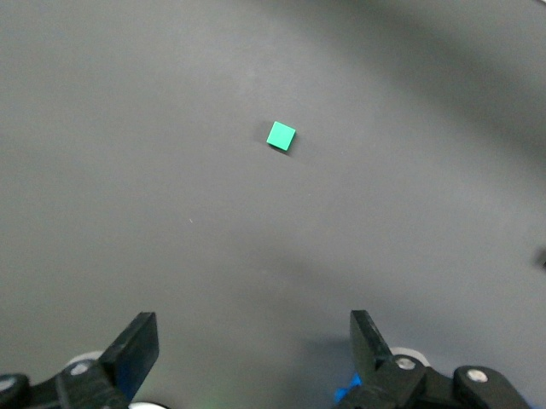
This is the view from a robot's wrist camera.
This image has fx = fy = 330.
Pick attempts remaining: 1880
- Give me the depth of the surface at (78, 143). I need it in centimeters.
- approx. 56.7 centimetres
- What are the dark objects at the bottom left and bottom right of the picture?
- The gripper's black fingers
- At what distance from the camera does the green cube located at (281, 135) appear, in centimeters?
- approx. 53.0 centimetres
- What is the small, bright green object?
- A green cube
- Which of the two, the surface at (324, 382) or the surface at (408, 106), is further from the camera?
- the surface at (324, 382)
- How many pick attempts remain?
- There are 1880 pick attempts remaining.
- What's the straight distance from the green cube located at (281, 135) over to the surface at (268, 391), in centimeters?
- approx. 48.7 centimetres
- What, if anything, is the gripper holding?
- The gripper is not holding anything.
